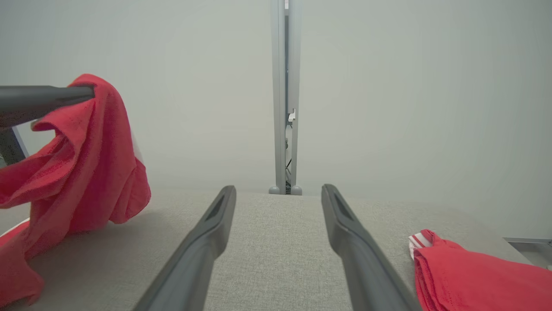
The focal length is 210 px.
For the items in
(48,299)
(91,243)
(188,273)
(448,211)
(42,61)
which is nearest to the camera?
(188,273)

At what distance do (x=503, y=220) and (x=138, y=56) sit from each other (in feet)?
4.122

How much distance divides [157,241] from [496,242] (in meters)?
0.496

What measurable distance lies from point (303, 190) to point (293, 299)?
53.4 cm

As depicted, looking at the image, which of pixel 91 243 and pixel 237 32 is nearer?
pixel 91 243

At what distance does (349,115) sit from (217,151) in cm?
42.8

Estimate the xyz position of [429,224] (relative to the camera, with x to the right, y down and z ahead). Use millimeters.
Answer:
(249, 84, 340)

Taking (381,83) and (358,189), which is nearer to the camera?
(381,83)

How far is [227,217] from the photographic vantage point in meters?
0.088

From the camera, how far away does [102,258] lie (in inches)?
10.31

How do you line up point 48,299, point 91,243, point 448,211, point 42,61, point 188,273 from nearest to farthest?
point 188,273 < point 48,299 < point 91,243 < point 448,211 < point 42,61

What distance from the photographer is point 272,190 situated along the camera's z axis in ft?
2.408

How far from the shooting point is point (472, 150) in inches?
23.70

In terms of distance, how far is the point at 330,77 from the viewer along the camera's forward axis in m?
0.586

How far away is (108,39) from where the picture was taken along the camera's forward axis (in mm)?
598

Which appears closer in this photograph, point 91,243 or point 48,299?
point 48,299

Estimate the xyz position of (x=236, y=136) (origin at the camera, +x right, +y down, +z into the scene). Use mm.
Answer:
(-125, -115, 675)

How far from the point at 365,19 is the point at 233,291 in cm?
64.6

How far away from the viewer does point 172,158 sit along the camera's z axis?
729 mm

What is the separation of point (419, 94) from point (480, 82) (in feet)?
0.498

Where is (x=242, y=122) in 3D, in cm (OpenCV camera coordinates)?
(-10.6, -15.3, 65.7)

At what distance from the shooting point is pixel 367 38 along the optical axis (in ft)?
1.764

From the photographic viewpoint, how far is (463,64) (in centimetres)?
52.6
